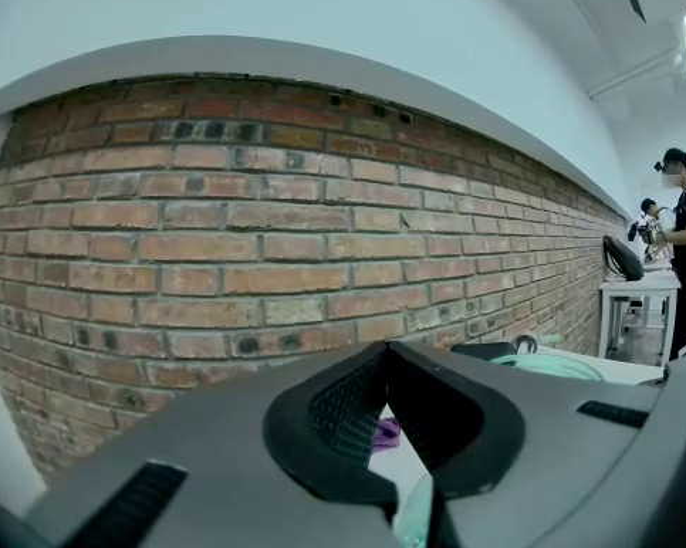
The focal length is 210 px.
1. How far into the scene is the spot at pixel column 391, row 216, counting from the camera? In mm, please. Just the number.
458
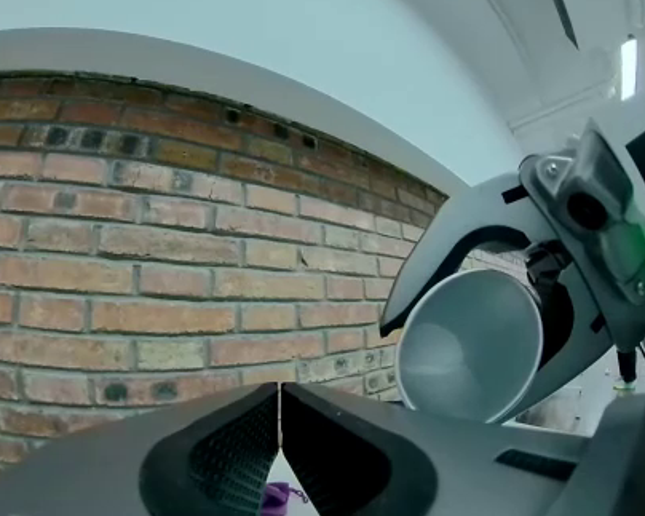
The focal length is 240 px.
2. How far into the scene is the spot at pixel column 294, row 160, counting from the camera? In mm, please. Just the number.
525
